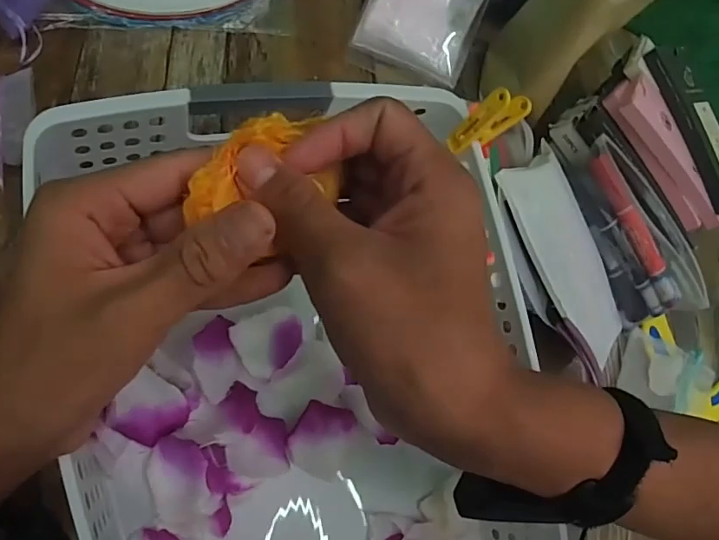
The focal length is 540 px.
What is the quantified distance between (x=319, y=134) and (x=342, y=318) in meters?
0.070

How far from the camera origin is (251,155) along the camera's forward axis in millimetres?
192

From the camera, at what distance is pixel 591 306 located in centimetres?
39.0

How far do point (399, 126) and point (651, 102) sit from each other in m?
0.293

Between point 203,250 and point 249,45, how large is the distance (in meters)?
0.275

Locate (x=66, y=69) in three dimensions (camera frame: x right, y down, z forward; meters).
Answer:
(-0.204, -0.144, 0.318)

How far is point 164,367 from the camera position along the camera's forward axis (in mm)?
285

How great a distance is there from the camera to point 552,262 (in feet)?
1.230

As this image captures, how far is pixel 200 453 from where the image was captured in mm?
263

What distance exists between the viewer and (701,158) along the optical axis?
36.7 cm

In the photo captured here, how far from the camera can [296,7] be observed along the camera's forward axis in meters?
0.403

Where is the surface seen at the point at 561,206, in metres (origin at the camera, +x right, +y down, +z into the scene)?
(0.155, -0.049, 0.388)

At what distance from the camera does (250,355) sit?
12.03 inches

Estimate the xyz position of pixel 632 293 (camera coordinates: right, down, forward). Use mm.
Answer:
(240, 19, 426)

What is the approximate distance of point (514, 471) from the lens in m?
0.191
